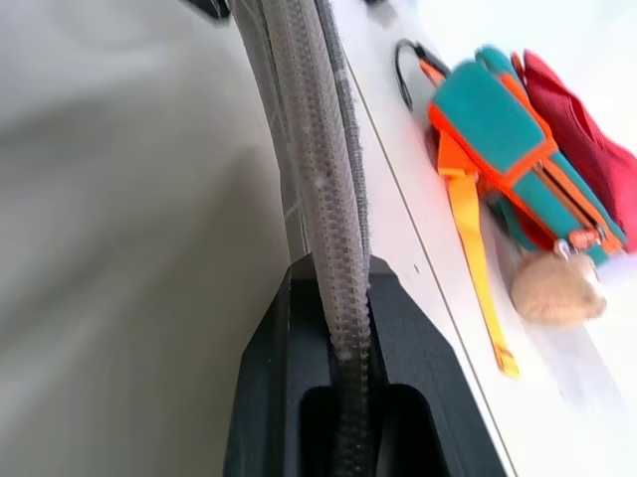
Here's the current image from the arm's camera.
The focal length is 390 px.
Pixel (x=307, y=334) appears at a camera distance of 61 millimetres.
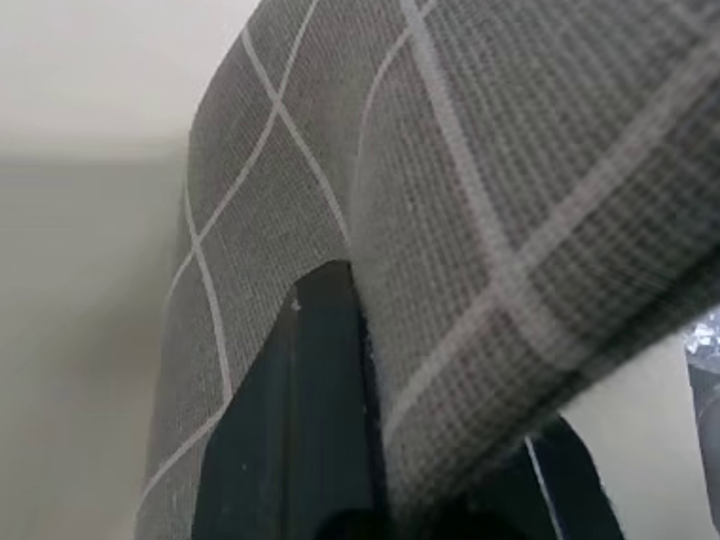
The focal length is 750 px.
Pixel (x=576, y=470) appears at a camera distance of 63 millimetres.
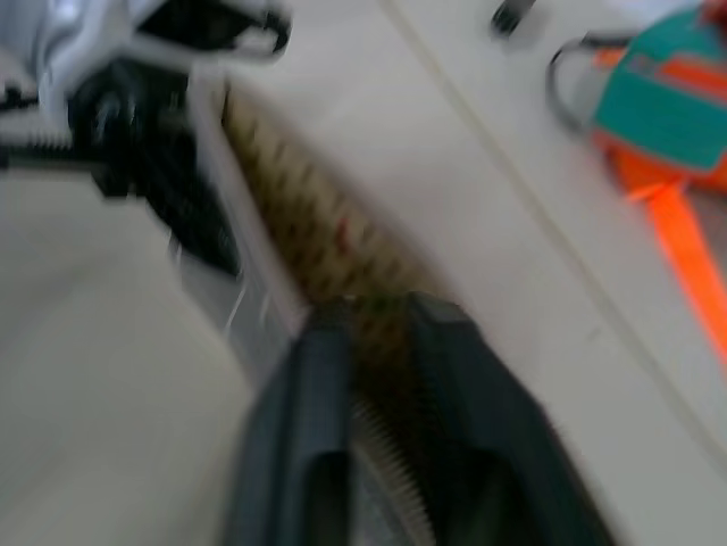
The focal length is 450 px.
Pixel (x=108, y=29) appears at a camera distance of 163 millimetres.
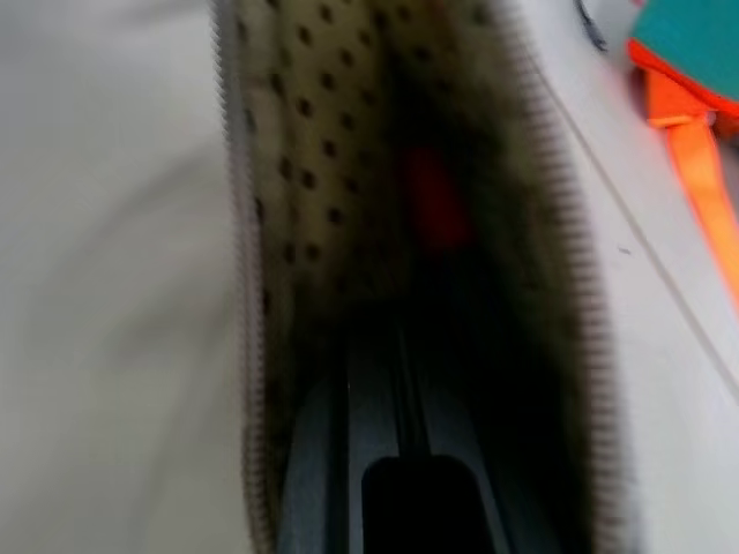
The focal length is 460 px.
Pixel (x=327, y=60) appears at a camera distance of 96 millimetres.
